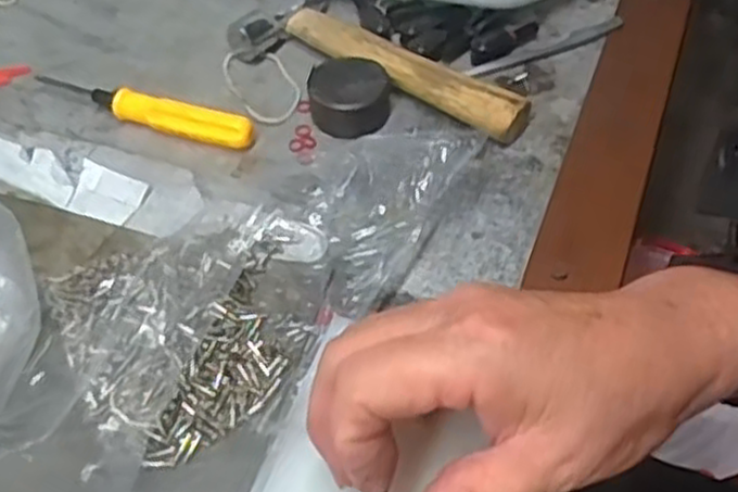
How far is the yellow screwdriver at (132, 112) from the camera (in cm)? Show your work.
Edge pixels: (37, 81), (254, 131)
True size parallel to the image plane ≈ 10.7 cm
Size in pixels = sqrt((254 - 37)^2 + (131 - 81)^2) = 223 px
Focal length ≈ 840 px
Depth = focal length * true size / size in pixels = 840 * 10.7 / 223 = 40.3 cm
